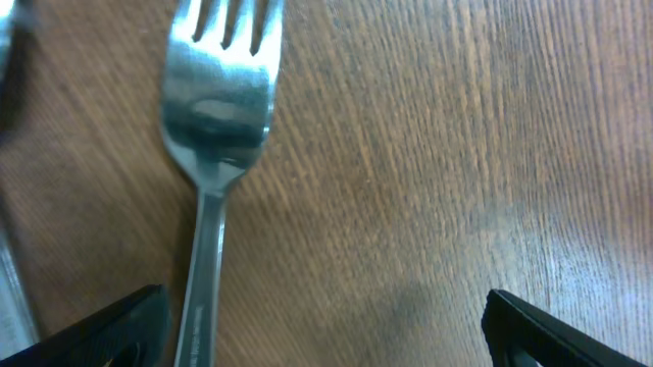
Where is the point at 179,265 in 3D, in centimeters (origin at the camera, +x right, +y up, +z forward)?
(-4.9, -2.8, 11.2)

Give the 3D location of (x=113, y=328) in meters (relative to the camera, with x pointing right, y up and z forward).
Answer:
(-0.046, -0.032, 0.071)

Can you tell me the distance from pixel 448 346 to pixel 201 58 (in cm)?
13.7

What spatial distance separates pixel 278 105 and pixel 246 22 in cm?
2.3

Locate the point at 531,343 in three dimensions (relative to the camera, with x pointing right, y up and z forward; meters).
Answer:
(0.047, -0.036, 0.073)

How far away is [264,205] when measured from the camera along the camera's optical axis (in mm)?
106

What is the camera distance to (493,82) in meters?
0.097

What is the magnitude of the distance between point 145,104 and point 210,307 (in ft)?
0.230

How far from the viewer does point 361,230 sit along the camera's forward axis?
4.42 inches

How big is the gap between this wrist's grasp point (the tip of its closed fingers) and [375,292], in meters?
0.034

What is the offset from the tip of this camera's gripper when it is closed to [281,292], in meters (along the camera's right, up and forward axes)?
(-0.015, -0.005, 0.024)

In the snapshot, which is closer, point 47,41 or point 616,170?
point 47,41

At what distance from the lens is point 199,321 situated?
11.6 centimetres

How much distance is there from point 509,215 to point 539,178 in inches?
0.61

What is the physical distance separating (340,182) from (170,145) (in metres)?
0.050

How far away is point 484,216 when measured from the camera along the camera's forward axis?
0.373 ft

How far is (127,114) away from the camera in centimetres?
9.3

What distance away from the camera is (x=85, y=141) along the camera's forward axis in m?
0.095

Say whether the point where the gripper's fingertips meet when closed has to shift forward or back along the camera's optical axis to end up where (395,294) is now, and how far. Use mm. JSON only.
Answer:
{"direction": "forward", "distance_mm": 28}

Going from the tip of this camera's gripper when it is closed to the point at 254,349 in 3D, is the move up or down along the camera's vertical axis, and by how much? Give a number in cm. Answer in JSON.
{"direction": "down", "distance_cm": 3.0}

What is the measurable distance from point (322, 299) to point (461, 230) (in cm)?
5.5

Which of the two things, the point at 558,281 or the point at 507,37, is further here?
the point at 558,281

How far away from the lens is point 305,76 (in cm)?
9.3

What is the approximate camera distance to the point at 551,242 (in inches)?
4.70

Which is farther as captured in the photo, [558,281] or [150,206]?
[558,281]
